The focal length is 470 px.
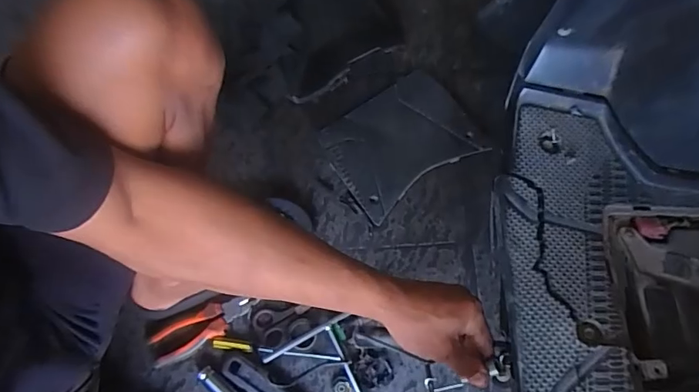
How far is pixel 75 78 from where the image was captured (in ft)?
1.12

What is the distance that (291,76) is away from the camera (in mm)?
754

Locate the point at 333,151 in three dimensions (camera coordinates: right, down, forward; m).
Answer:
(-0.026, -0.071, 0.753)

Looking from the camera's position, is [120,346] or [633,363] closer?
[633,363]

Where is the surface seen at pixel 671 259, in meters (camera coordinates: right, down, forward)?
(0.293, 0.058, 0.432)

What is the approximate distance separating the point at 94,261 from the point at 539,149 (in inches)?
17.45

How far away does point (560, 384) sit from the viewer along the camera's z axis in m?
0.37

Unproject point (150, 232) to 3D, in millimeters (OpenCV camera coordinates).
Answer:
(-154, 28, 366)

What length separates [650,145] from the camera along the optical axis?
0.44 metres

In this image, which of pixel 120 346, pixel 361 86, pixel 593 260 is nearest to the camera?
pixel 593 260

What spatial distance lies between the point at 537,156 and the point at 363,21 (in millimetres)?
393

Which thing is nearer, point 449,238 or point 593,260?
point 593,260

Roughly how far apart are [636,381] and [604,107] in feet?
0.84

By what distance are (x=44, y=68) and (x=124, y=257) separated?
5.92 inches

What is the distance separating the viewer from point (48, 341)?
1.446 feet

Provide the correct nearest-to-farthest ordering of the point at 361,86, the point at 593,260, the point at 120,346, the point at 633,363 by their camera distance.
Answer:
the point at 633,363 < the point at 593,260 < the point at 120,346 < the point at 361,86

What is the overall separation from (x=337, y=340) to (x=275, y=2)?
20.13 inches

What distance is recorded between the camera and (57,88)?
0.34 m

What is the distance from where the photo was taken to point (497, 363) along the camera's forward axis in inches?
18.09

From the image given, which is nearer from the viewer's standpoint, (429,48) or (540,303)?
(540,303)

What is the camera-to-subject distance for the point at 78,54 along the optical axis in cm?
33.4

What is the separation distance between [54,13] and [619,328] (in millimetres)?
488

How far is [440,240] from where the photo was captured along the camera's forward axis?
0.73m
